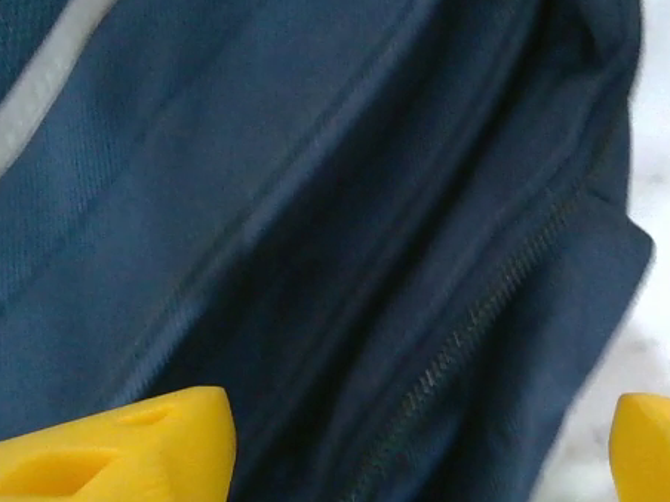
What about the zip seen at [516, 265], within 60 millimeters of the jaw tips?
yes
